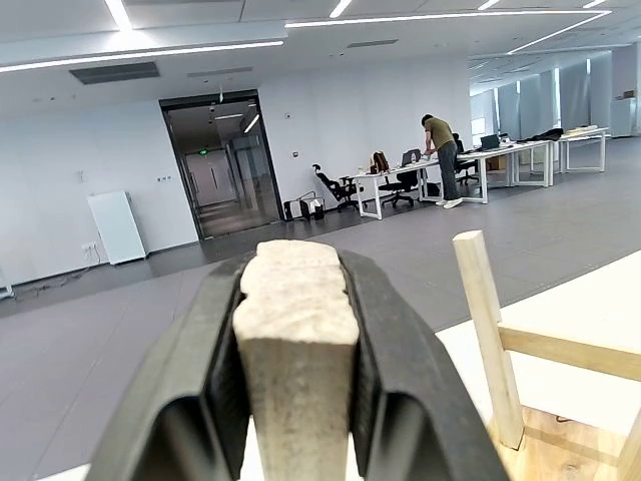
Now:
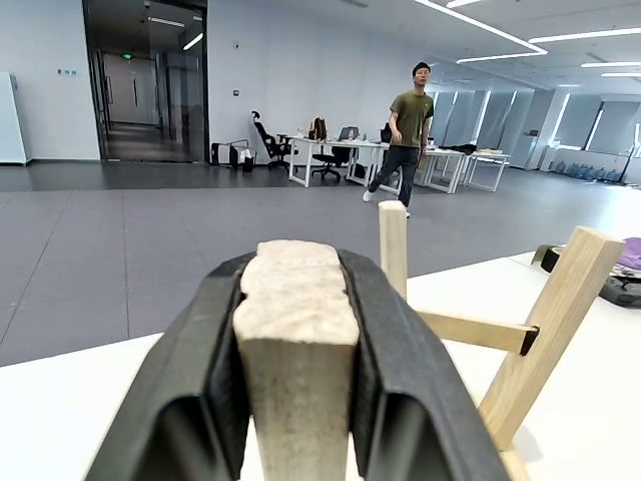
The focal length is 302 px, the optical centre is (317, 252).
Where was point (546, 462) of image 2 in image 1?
out of view
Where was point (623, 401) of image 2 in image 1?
out of view
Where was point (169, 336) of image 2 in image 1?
on the gripper
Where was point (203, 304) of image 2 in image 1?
on the gripper
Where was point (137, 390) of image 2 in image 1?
on the gripper
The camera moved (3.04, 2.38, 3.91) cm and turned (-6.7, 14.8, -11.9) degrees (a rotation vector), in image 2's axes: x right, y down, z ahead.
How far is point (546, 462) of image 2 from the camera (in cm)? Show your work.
Match in image 1: out of view, so can't triangulate
Depth ≈ 30.2 cm
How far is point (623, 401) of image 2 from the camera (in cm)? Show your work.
Match in image 1: out of view, so can't triangulate
Depth ≈ 38.9 cm
